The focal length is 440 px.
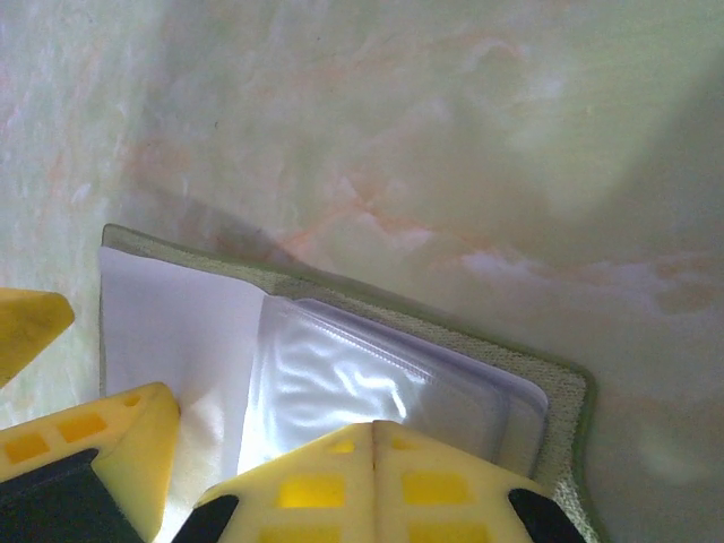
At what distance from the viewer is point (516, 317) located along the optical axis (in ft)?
0.280

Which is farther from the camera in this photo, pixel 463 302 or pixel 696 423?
pixel 463 302

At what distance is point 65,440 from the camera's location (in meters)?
0.105

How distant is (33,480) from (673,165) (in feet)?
0.441

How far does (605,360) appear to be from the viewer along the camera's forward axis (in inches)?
2.96

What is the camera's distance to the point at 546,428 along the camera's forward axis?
8.2 centimetres

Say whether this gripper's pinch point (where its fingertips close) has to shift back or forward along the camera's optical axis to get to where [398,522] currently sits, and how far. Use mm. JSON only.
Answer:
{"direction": "back", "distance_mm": 36}

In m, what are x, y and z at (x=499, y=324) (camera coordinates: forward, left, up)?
(0.087, -0.027, -0.010)

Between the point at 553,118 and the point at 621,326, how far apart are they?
3.9cm

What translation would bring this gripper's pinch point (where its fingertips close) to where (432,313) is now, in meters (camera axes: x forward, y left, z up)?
(0.004, -0.013, 0.027)

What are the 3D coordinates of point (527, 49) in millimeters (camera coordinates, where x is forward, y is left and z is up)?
(82, -31, 42)

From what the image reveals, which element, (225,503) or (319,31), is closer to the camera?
(225,503)

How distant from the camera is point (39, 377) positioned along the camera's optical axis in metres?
0.297

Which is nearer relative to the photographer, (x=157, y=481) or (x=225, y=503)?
(x=225, y=503)

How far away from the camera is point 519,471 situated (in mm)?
85

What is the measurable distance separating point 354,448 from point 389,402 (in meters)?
0.023

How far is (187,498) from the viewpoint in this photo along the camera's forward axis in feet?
0.477

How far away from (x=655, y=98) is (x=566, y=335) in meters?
0.042

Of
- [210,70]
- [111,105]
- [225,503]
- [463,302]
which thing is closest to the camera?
[225,503]

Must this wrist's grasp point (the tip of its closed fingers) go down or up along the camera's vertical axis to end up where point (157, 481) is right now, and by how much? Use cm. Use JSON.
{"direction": "down", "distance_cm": 2.1}

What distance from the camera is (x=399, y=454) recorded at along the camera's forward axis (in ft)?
0.248

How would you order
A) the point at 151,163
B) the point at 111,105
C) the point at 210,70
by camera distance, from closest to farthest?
the point at 210,70
the point at 151,163
the point at 111,105

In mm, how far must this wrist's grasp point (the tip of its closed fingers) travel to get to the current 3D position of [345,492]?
28

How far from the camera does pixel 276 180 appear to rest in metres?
0.130

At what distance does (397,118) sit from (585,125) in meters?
0.041

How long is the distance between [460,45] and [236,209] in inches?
3.35

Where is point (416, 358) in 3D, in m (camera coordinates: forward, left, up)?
(0.096, -0.011, -0.019)
